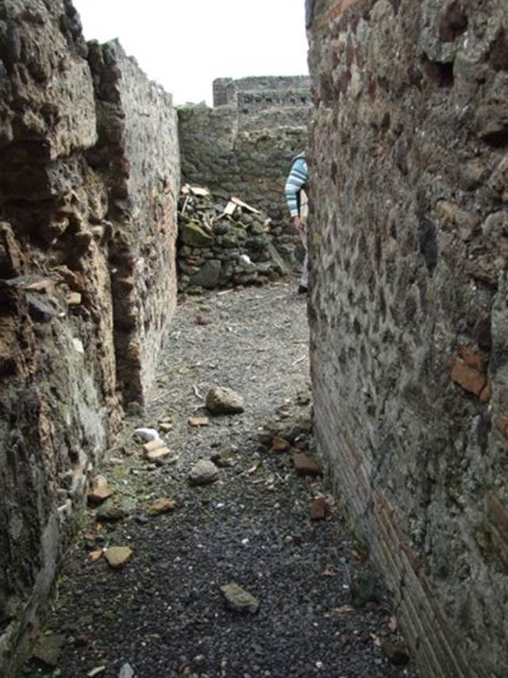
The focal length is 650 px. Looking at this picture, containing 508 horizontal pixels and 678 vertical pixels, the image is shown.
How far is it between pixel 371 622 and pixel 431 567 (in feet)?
2.34

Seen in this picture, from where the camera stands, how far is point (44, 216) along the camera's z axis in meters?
3.58

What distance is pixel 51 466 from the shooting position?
3.22 meters

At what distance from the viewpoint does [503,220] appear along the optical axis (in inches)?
62.3

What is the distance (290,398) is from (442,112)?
3.63 meters

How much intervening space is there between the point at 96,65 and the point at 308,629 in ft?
12.3

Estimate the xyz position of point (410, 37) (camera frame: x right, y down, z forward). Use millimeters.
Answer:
(511, -982, 2065)

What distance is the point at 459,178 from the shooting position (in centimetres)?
181

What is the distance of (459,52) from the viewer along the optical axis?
1.72 metres

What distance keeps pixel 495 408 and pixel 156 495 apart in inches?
107

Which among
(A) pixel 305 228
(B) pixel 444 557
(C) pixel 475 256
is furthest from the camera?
(A) pixel 305 228

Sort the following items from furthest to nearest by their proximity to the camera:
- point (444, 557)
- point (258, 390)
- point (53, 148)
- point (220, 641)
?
1. point (258, 390)
2. point (53, 148)
3. point (220, 641)
4. point (444, 557)

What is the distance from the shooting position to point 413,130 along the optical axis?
2127 millimetres

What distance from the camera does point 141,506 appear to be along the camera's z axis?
3.86 metres

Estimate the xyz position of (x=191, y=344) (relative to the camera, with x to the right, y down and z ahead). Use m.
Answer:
(-0.65, 0.05, 6.83)

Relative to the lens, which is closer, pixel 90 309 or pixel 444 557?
pixel 444 557

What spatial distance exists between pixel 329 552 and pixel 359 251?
1.54 meters

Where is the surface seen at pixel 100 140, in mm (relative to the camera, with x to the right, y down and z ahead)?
(-1090, -1412, 4580)

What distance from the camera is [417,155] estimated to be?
6.92 feet

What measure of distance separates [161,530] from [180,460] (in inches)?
32.0

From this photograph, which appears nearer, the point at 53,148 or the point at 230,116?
the point at 53,148

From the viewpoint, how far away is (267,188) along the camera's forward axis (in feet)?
32.0

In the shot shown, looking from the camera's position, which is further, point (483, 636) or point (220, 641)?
point (220, 641)
